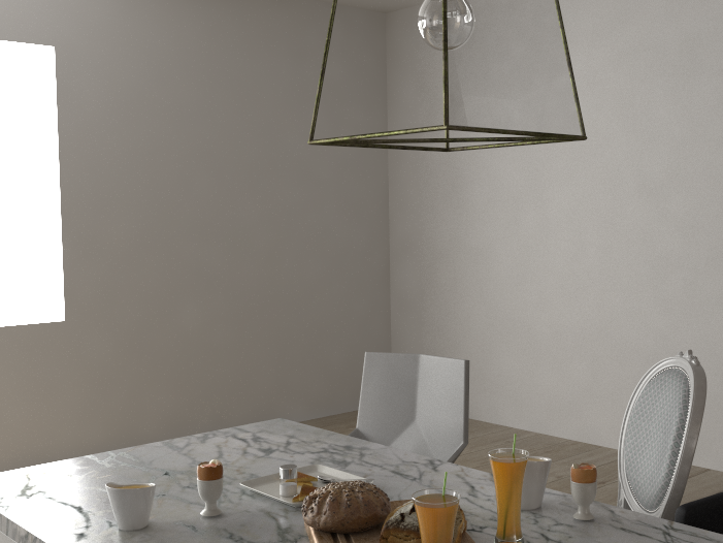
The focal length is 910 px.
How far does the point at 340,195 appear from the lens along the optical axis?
536cm

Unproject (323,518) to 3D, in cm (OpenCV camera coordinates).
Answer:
(-6, 42, 156)

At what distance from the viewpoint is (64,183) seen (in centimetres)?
433

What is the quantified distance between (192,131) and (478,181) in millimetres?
1542

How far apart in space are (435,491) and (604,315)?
3.23 metres

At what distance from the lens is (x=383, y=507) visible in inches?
62.6

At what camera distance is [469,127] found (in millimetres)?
1225

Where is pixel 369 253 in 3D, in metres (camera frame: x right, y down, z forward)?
(0.05, -0.11, 5.51)

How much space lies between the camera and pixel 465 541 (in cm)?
151

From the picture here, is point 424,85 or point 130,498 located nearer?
point 130,498

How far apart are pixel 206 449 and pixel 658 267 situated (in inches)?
102

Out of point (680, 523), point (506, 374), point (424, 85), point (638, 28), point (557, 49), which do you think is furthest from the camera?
point (424, 85)

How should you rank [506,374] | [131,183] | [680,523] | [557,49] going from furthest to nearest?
[506,374] > [131,183] > [680,523] > [557,49]

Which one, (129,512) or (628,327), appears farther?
(628,327)

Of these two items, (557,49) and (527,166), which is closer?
(557,49)

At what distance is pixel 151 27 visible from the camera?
15.0ft

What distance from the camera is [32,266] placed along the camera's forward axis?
4669mm

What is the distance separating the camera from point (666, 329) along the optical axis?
13.6 ft

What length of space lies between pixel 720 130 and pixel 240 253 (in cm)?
250

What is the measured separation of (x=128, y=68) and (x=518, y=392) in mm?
2577

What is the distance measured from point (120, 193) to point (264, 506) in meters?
2.96

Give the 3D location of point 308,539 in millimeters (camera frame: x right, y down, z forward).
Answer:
(-93, 476, 1639)

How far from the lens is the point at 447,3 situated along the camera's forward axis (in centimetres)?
122
